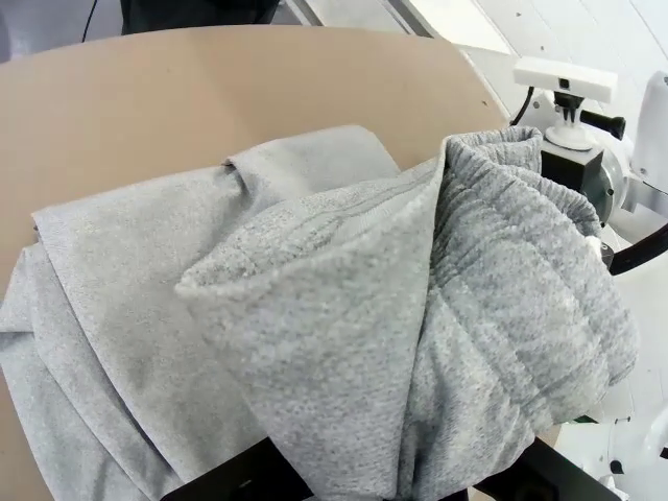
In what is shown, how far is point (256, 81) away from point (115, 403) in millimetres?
241

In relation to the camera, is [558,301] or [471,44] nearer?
[558,301]

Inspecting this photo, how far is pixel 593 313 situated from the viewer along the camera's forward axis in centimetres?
6.8

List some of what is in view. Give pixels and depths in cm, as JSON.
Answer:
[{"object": "ribbed elastic waistband", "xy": [522, 271], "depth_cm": 7.4}]

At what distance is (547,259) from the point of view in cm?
7.2

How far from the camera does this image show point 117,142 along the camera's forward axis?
0.623ft

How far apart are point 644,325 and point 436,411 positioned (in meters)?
1.863

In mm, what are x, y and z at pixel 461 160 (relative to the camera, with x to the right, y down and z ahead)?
(31, -23, 85)

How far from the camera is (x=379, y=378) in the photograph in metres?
0.070

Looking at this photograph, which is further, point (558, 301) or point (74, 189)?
point (74, 189)

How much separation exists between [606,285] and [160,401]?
18.3 centimetres

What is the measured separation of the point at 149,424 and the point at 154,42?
0.253 meters

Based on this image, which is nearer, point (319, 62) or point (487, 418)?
point (487, 418)

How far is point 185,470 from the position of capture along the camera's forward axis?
15.4 centimetres

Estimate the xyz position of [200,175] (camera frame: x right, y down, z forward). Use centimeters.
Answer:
(-8.0, -4.8, 21.4)

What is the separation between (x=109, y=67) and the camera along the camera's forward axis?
19.8cm

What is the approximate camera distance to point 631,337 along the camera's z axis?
0.066m

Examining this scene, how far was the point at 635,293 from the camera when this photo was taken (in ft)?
4.219
